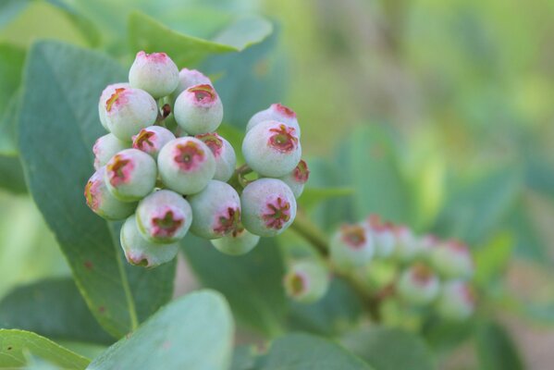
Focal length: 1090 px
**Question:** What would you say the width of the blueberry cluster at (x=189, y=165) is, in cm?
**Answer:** 3.7

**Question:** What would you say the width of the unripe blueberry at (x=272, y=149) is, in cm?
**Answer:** 1.0

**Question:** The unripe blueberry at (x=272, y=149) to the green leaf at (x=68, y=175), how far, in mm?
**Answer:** 56

